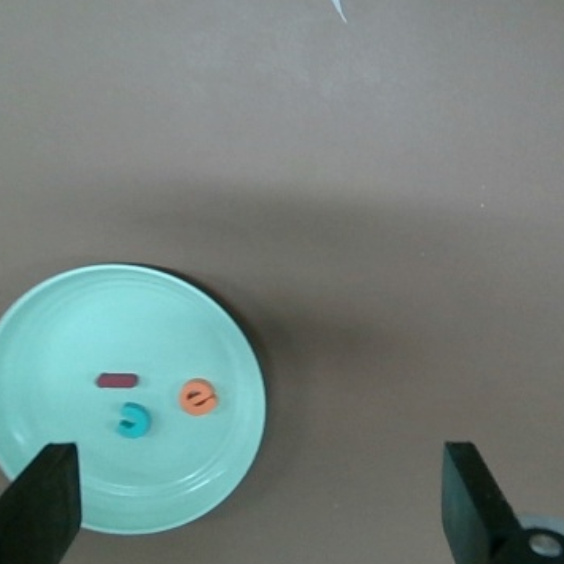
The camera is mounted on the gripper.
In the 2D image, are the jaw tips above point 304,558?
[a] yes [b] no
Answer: a
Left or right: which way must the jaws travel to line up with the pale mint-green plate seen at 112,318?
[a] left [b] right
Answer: a
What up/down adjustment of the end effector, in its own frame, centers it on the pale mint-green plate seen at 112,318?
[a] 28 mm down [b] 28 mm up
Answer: a
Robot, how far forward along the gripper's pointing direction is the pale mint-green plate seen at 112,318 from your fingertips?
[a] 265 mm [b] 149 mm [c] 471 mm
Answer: a
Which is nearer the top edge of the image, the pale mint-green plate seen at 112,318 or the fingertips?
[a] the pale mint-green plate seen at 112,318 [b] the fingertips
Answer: a
